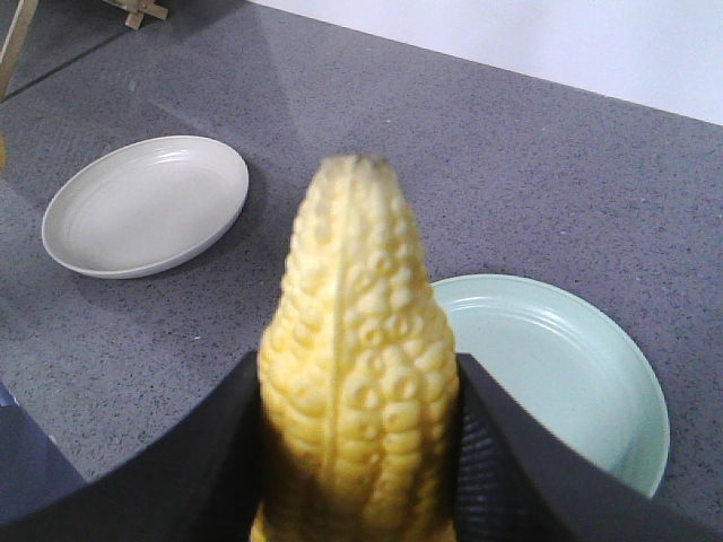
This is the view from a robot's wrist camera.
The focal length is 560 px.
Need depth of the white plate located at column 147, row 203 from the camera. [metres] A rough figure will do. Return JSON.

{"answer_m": 0.59}

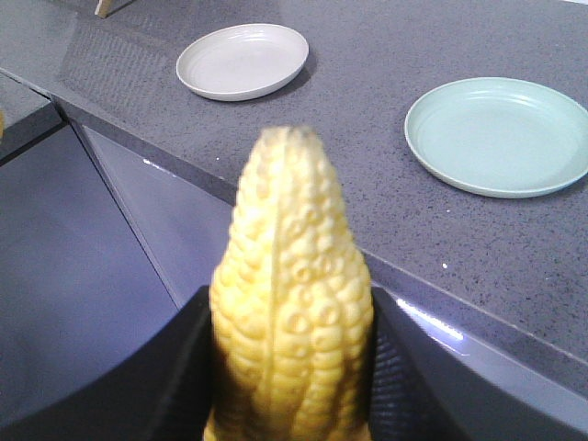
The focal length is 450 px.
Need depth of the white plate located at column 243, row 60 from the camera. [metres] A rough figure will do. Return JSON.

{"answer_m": 0.74}

